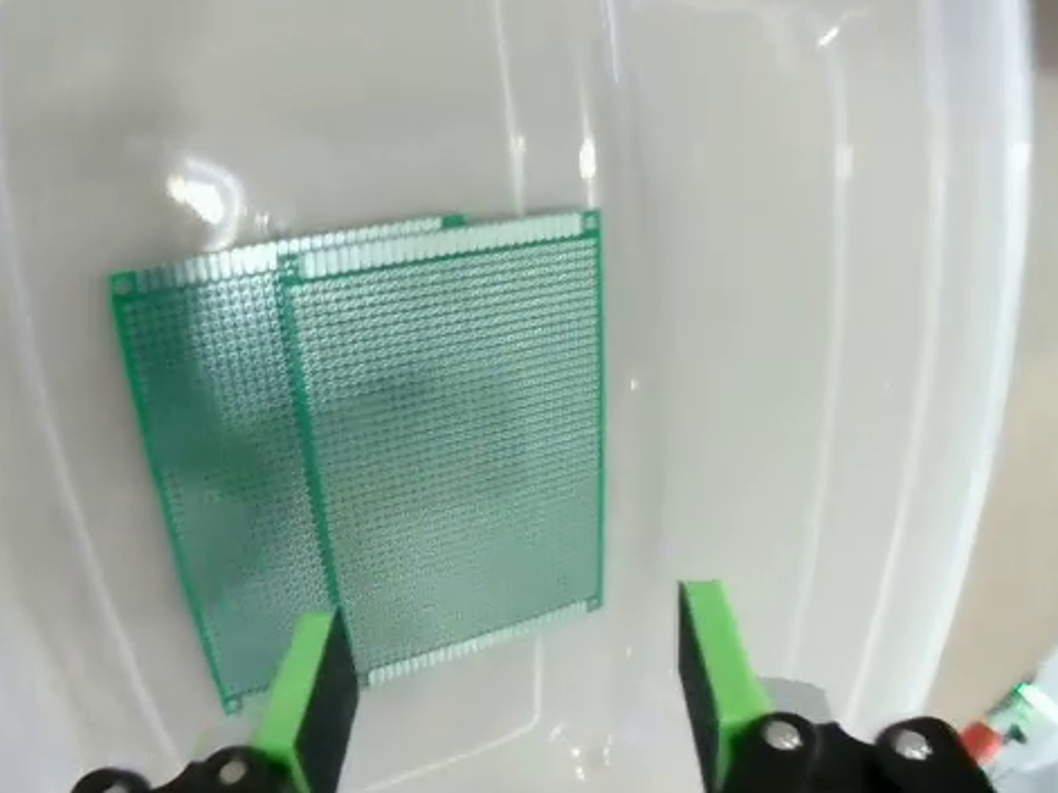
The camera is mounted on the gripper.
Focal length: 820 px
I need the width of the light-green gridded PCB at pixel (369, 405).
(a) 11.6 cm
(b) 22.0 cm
(a)
